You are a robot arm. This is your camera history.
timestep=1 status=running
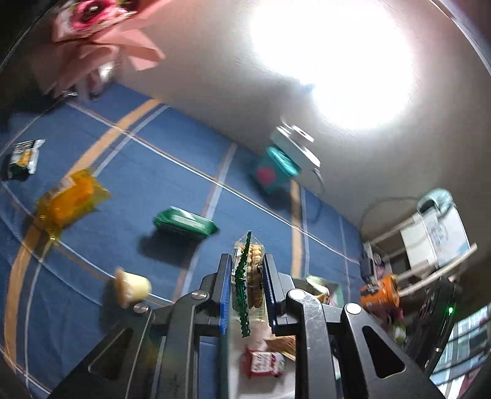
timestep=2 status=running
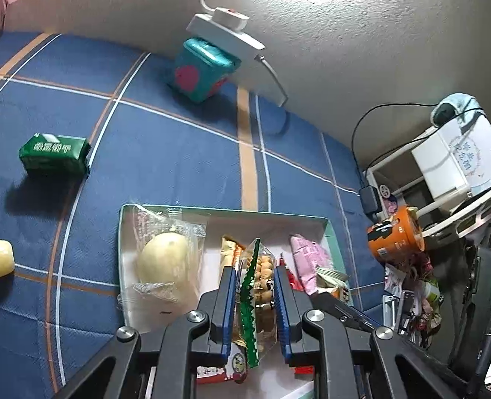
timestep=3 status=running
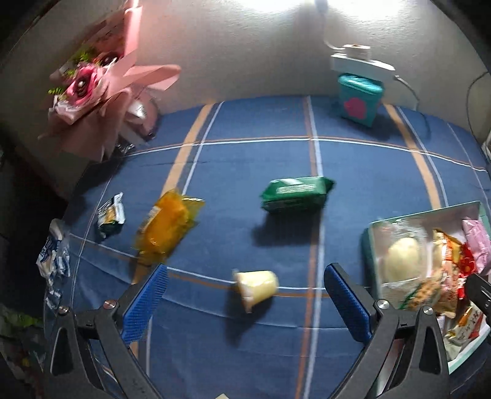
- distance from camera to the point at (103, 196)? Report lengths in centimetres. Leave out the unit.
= 33.8
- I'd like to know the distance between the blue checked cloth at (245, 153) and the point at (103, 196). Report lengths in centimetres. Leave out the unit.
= 32.7
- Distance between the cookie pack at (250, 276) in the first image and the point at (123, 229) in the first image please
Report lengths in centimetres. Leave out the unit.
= 19.8
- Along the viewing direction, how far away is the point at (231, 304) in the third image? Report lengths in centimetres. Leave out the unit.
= 19.2
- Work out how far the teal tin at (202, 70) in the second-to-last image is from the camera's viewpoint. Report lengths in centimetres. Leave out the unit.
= 28.4
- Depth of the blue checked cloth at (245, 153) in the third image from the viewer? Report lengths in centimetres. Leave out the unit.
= 29.2
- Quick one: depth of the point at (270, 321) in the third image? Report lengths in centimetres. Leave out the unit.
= 17.5
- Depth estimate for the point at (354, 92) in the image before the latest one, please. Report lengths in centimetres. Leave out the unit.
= 45.1
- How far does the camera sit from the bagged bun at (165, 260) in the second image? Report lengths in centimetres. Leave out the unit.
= 16.5
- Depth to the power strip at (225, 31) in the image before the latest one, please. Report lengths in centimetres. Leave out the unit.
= 26.3
